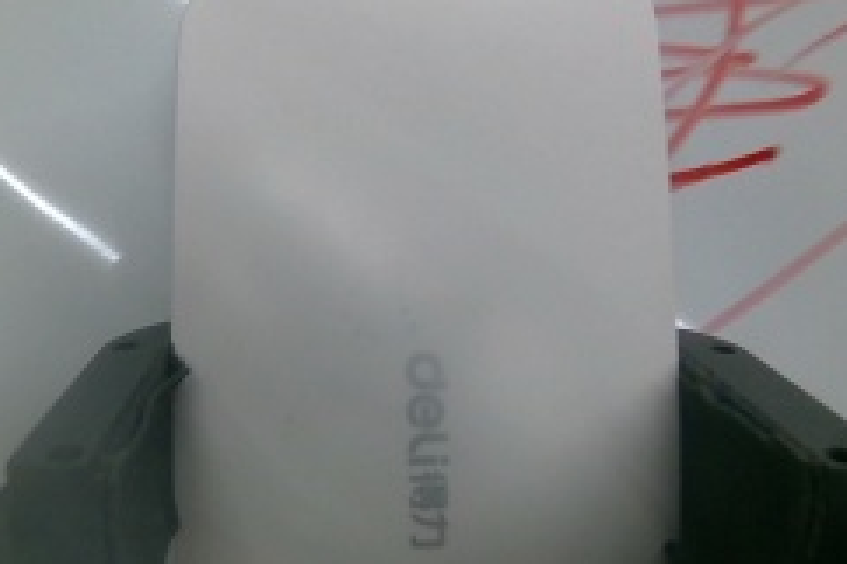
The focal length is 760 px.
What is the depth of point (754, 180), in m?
0.12
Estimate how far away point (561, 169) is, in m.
0.09
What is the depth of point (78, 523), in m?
0.07
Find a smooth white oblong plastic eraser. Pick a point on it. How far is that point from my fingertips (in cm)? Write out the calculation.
Where the fingertips would meet: at (405, 373), depth ≈ 11.2 cm
Smooth white oblong plastic eraser: at (425, 313), depth ≈ 8.7 cm
Forward = object depth - fingertip depth = 8.7 - 11.2 = -2.5 cm
Right of the fingertips ≈ 0.0 cm
Down from the fingertips ≈ -0.8 cm
Distance = √(forward² + right² + down²) = √((-2.5)² + 0.0² + (-0.8)²) = 2.6 cm
